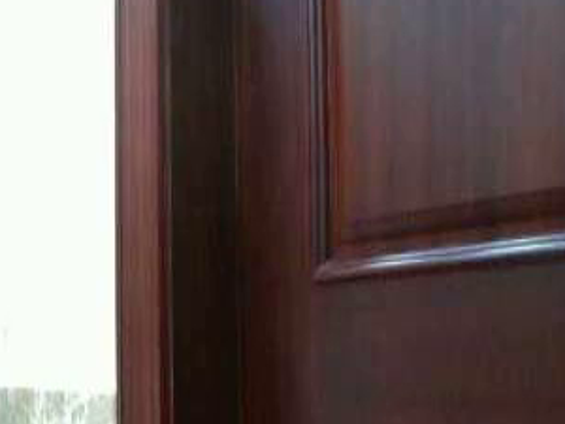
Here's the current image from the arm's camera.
What is the depth value of pixel (336, 12)?
Options: 17.2in | 10.7in | 27.8in
=> 27.8in
What is the depth value of pixel (334, 353)?
Options: 97.3in | 26.1in | 50.4in | 187.9in
=> 26.1in
What is the depth value of pixel (151, 42)?
Options: 13.6in | 28.8in | 61.0in | 129.4in
=> 28.8in
What is the depth value of pixel (194, 404)?
Options: 13.0in | 27.6in
=> 27.6in
What is the depth value of pixel (262, 406)?
Options: 28.5in | 14.6in
=> 28.5in
What is the depth value of pixel (537, 343)?
Options: 9.4in | 20.4in
=> 20.4in
